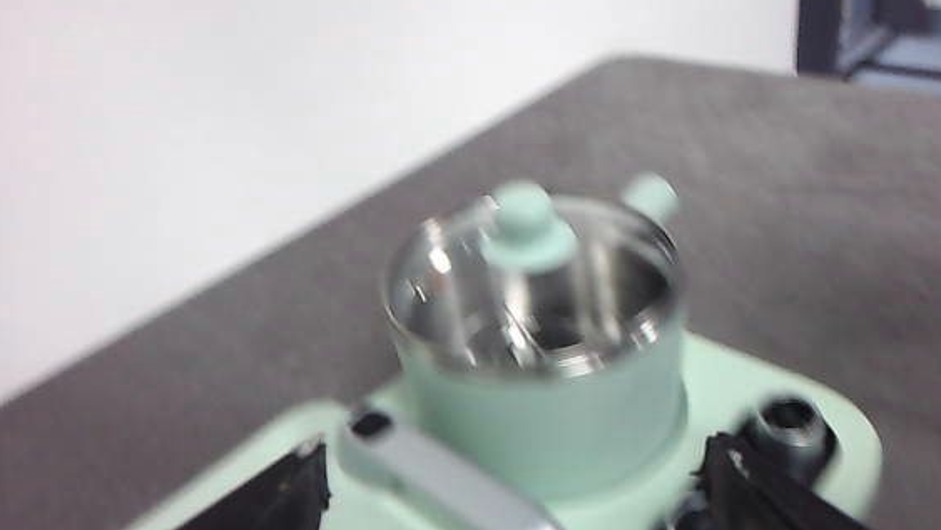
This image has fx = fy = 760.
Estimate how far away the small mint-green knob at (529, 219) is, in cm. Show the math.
Physical size ≈ 4.8 cm
Edge pixels: (529, 181), (529, 271)
Size in the image = 271 − 181 = 90 px
Distance = focal length × physical size ÷ size in the image = 760 × 4.8 ÷ 90 = 40.5 cm
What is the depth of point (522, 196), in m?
0.38
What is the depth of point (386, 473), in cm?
33.8
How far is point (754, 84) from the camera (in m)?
0.94
